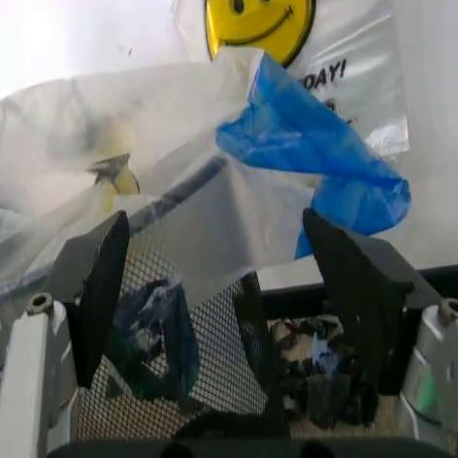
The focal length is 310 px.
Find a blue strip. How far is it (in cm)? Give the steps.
Pixel: (286, 132)
Endpoints: (249, 105), (407, 210)
Size in the image = sqrt((407 - 249)**2 + (210 - 105)**2) = 190 px
Actual size ~ 11.8 cm
Distance = focal length * actual size / size in the image = 310 * 11.8 / 190 = 19.3 cm
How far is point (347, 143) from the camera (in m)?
0.198
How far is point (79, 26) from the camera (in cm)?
58.9
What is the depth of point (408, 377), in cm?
8.8
